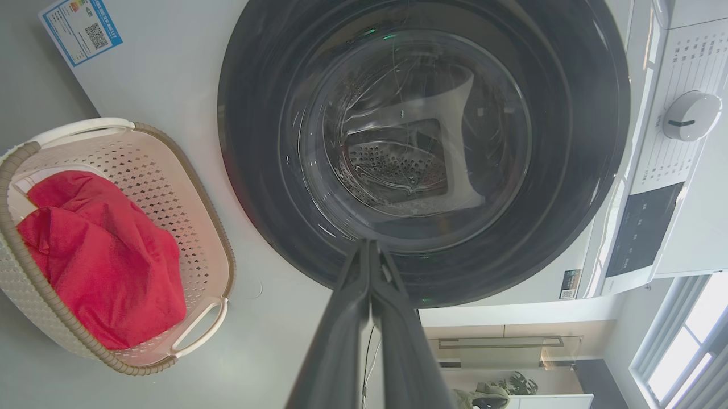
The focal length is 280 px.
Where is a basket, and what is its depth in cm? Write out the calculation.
Location: (110, 144)
Endpoints: (117, 118), (117, 370)
Size in the image = 370 − 118 = 252 px
Real size ≈ 27.7 cm
Depth = focal length × real size / size in the image = 280 × 27.7 / 252 = 30.8 cm
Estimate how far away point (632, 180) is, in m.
0.31
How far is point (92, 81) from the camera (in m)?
0.33
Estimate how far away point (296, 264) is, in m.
0.41
